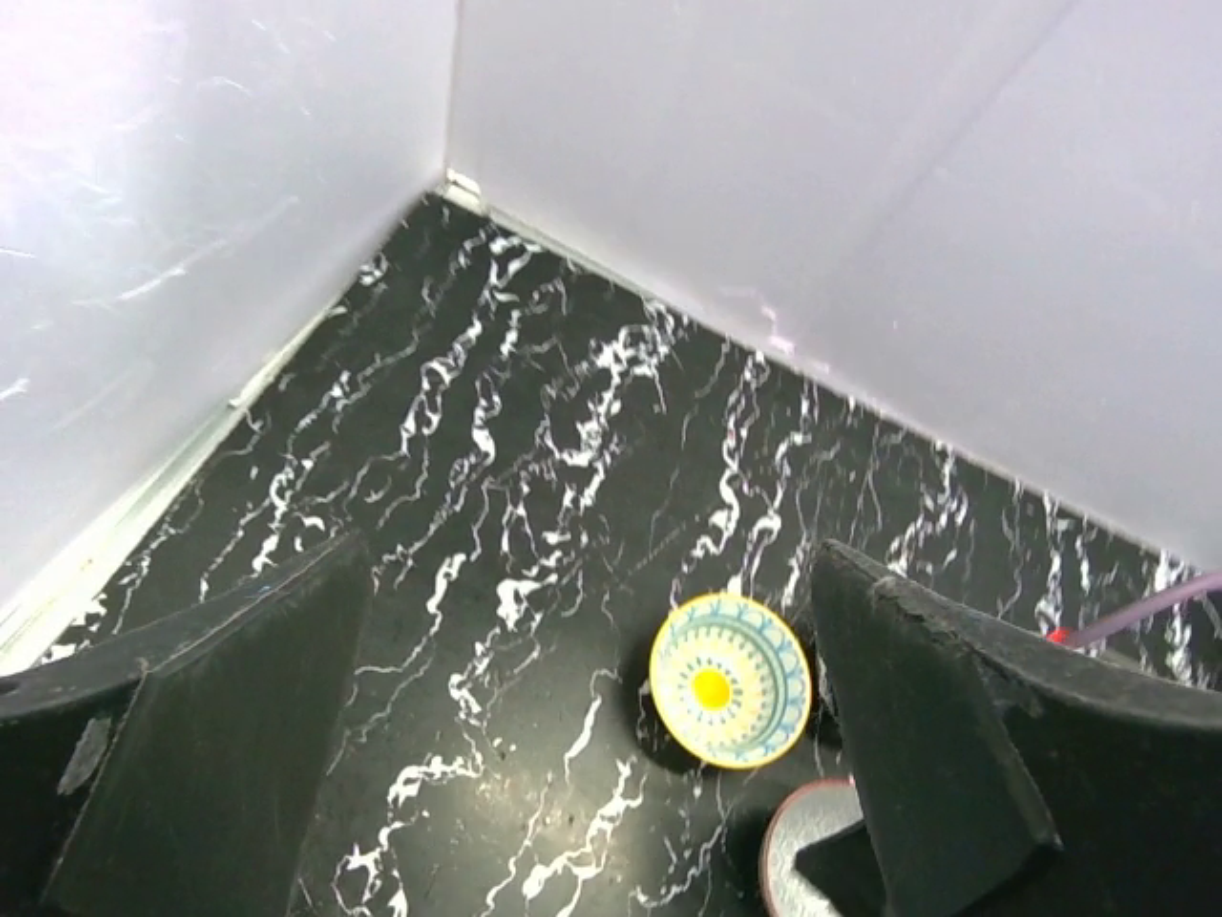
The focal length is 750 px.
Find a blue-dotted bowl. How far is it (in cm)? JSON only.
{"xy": [732, 688], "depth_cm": 57.4}
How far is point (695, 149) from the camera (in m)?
0.647
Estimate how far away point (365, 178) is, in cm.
64.2
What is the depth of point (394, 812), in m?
0.489
